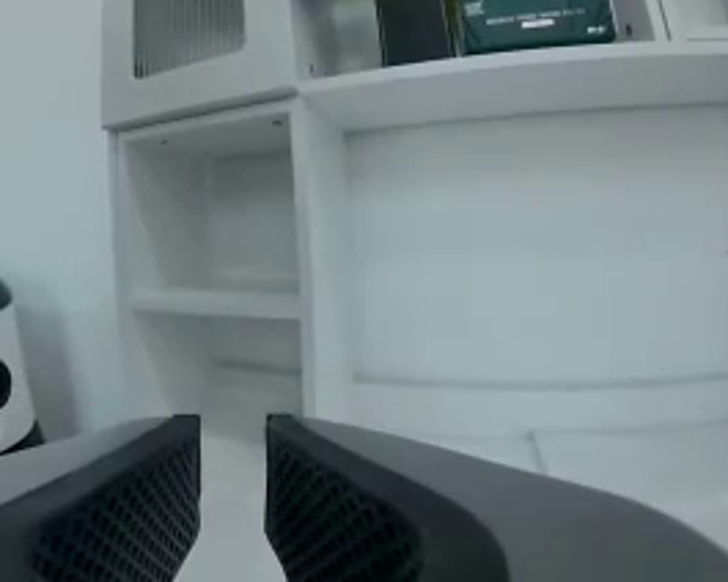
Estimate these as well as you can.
Q: The surface at (x=465, y=53) is how far from the camera?
A. 4.6 cm B. 40.3 cm C. 9.5 cm D. 19.6 cm
A: B. 40.3 cm
Q: The surface at (x=138, y=341) is how far from the camera?
A. 80.0 cm B. 55.3 cm
A: B. 55.3 cm
Q: The surface at (x=528, y=525) is how far from the camera?
A. 6.8 cm B. 12.5 cm C. 41.3 cm D. 22.7 cm
A: A. 6.8 cm
